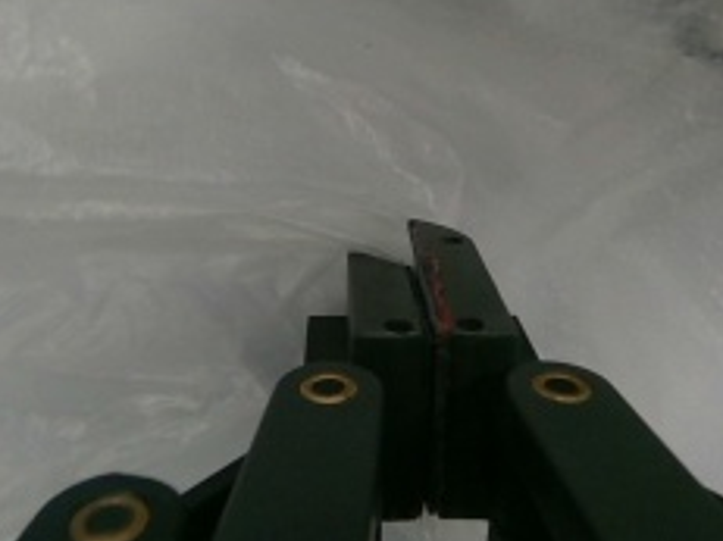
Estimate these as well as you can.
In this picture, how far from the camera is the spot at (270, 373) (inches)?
4.9 inches

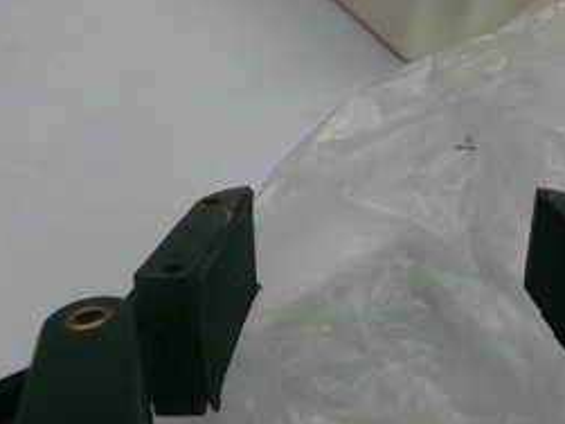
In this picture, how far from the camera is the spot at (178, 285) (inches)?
2.7 inches

